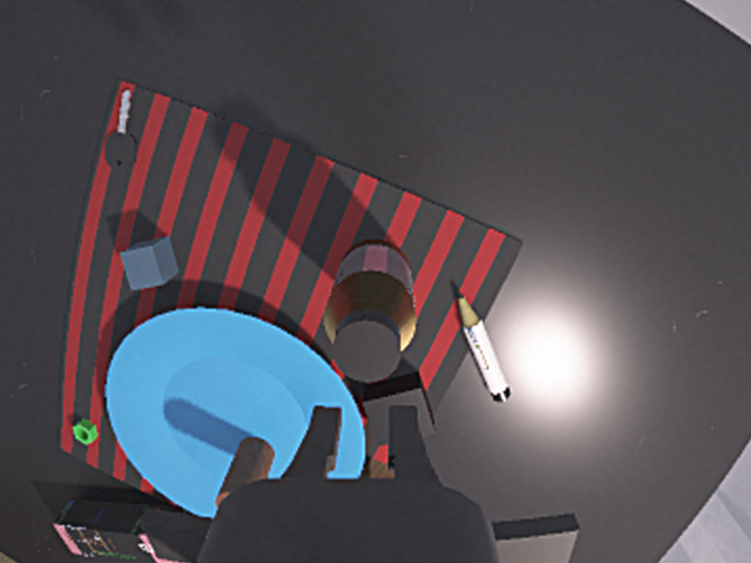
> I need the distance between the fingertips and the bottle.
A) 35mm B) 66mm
B
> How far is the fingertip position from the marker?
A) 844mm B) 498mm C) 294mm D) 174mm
D
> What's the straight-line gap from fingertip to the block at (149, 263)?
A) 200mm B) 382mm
A
